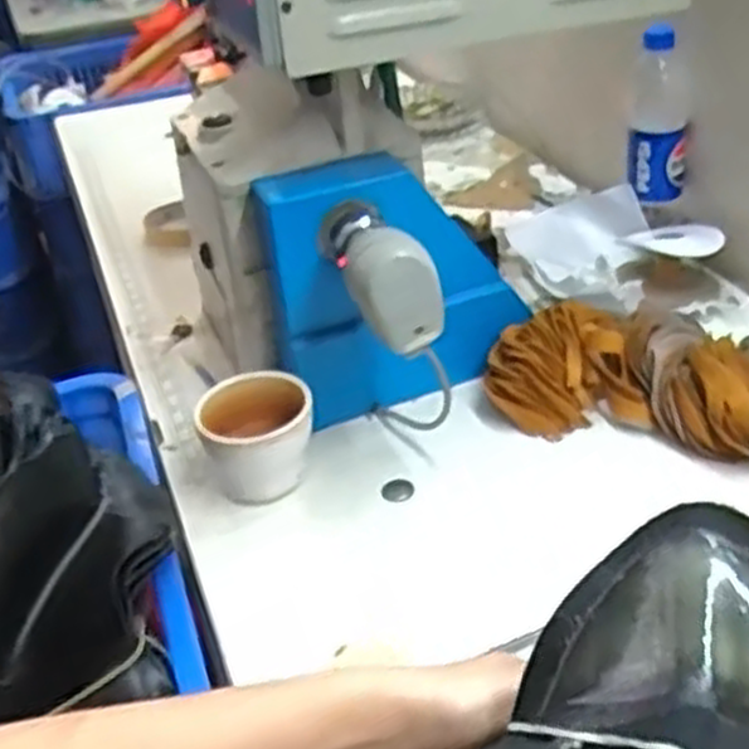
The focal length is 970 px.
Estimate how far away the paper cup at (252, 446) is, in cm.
70.4
